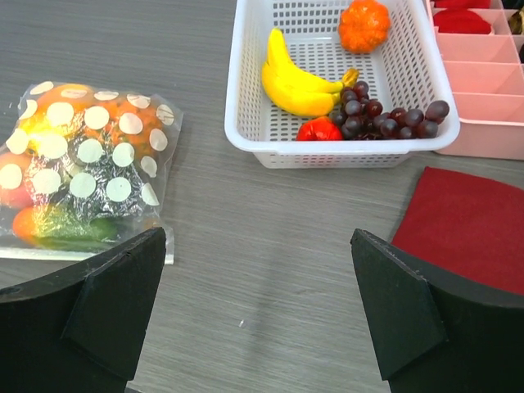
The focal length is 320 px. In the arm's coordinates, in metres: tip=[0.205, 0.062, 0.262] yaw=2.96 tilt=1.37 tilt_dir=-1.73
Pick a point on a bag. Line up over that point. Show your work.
Bag: pixel (86, 155)
Going straight down, the gripper lands at: (278, 315)
Gap right in the picture ≈ -0.221 m
Gap up in the picture ≈ 0.165 m
Picture right, in the arm's axes = (cos(yaw), sin(yaw)) = (cos(2.96), sin(2.96)) = (-0.984, 0.181)
Picture up, in the arm's axes = (-sin(yaw), cos(yaw)) = (-0.181, -0.984)
Move = gap right × picture right + gap up × picture up = -0.221 × (-0.984, 0.181) + 0.165 × (-0.181, -0.984) = (0.188, -0.202) m
New position = tip + move = (0.205, 0.062) + (0.188, -0.202) = (0.393, -0.140) m
Distance to move = √(0.188² + (-0.202)²) = 0.276 m
Lined up before moving (within 0.02 m)? 0.276 ≥ 0.02, so no
